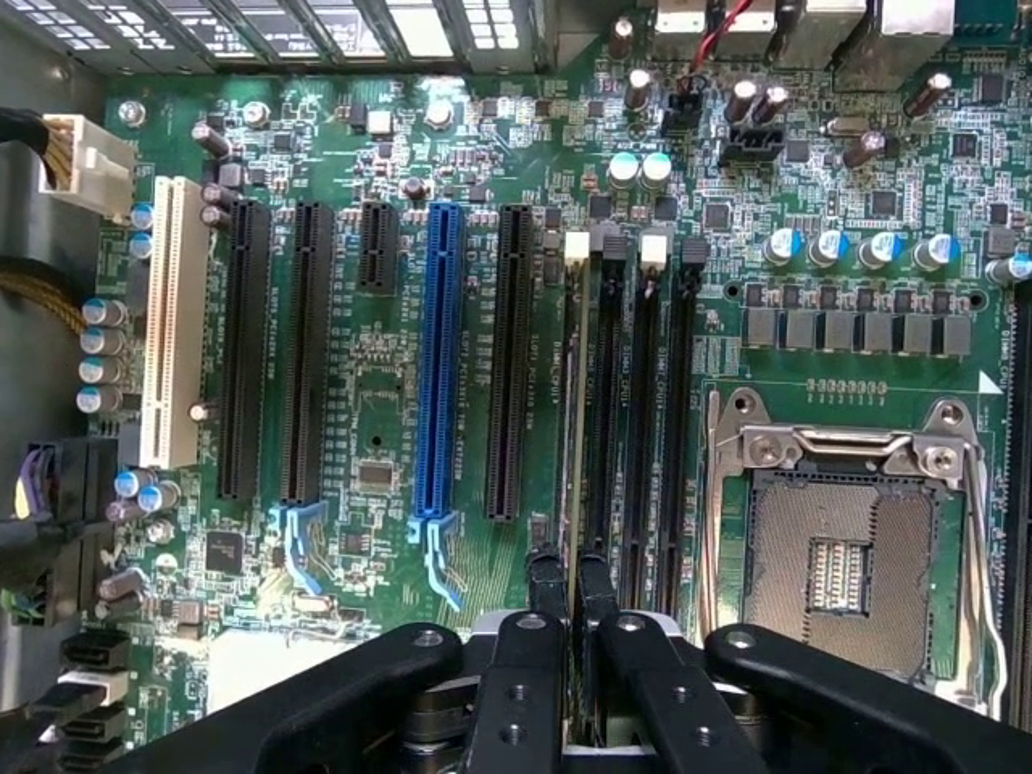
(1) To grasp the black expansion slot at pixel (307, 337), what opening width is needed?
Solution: ~1.1 cm
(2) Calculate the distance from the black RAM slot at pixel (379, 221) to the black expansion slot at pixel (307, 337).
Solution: ~4.0 cm
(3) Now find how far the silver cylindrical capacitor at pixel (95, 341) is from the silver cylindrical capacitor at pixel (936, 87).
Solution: ~24.9 cm
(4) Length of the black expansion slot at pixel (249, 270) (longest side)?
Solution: ~8.9 cm
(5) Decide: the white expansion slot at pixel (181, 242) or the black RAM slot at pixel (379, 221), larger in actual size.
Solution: the white expansion slot
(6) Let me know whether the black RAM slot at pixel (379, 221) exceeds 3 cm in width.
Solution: no
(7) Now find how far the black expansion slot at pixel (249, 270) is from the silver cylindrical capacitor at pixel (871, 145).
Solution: ~17.7 cm
